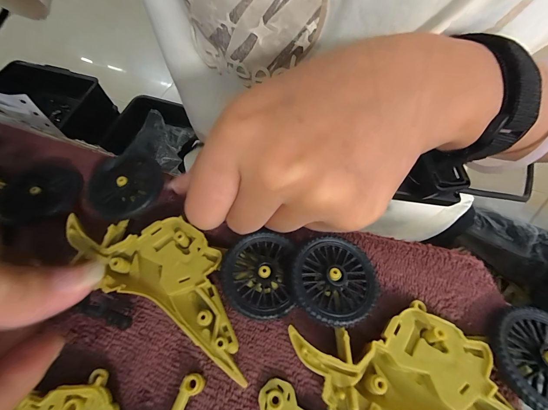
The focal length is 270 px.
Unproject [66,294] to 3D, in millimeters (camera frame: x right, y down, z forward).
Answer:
(-77, 34, 100)

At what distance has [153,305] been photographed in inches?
4.83

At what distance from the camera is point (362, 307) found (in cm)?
10.9

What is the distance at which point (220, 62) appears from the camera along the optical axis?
0.20m

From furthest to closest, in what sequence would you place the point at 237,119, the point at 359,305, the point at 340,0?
the point at 340,0
the point at 359,305
the point at 237,119

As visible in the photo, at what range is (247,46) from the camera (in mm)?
175

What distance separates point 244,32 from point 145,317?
17.0cm

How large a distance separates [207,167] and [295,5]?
0.12 m

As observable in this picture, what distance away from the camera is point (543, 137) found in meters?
0.14

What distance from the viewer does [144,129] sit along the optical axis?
0.94 metres

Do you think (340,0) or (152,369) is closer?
(152,369)

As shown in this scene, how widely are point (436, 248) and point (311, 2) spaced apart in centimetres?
14.7

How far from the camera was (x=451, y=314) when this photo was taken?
115 mm

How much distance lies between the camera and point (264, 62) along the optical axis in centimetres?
18.4

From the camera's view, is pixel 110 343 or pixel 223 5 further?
pixel 223 5

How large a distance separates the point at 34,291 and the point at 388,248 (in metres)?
0.14

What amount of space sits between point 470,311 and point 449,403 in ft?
0.13

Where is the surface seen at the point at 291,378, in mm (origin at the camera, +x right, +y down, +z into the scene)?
(7, 70, 109)

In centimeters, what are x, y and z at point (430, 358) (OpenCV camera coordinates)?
(5.9, 5.8, 10.2)

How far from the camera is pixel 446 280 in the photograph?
4.77 inches

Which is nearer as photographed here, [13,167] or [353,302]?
[353,302]

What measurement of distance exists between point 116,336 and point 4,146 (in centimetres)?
14.7

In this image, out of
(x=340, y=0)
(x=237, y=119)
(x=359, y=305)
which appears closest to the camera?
(x=237, y=119)
